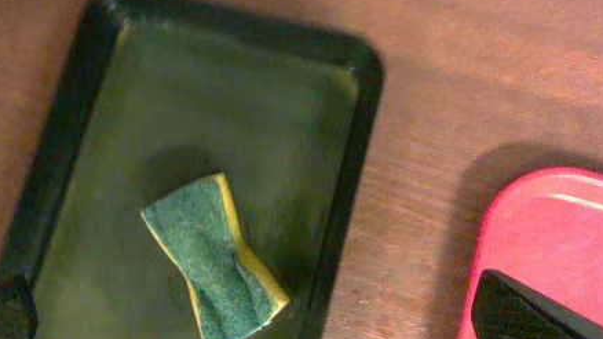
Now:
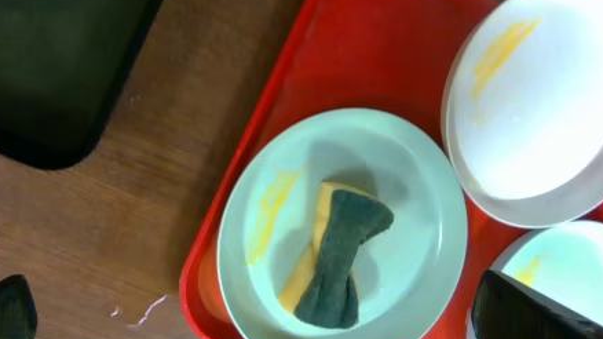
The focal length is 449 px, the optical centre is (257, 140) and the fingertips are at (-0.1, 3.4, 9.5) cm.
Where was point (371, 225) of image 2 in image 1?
out of view
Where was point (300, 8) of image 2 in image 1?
[473, 263]
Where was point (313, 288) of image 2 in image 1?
out of view
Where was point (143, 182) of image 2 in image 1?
out of view
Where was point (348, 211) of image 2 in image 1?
out of view
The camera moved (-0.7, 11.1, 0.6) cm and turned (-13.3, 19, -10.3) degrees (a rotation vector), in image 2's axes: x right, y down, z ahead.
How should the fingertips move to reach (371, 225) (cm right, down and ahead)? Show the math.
Same point in image 1: out of view, so can't triangulate
Estimated depth: about 29.5 cm
Right of the camera = (x - centre x) * depth / focal length = (371 - 257) * 29.5 / 449 = 7.5 cm
Down from the camera = (y - centre y) * depth / focal length = (225 - 140) * 29.5 / 449 = 5.6 cm
From the fingertips = (right, down, depth) - fingertips = (7.5, 5.6, 29.5) - (-0.1, 3.4, 9.5) = (7.6, 2.2, 20.0) cm
Between the fingers? no
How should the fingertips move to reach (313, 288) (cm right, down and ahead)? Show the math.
Same point in image 1: out of view, so can't triangulate
Estimated depth: about 29.4 cm
Right of the camera = (x - centre x) * depth / focal length = (313 - 257) * 29.4 / 449 = 3.7 cm
Down from the camera = (y - centre y) * depth / focal length = (288 - 140) * 29.4 / 449 = 9.7 cm
From the fingertips = (right, down, depth) - fingertips = (3.7, 9.7, 29.4) - (-0.1, 3.4, 9.5) = (3.8, 6.3, 19.9) cm
Between the fingers? no
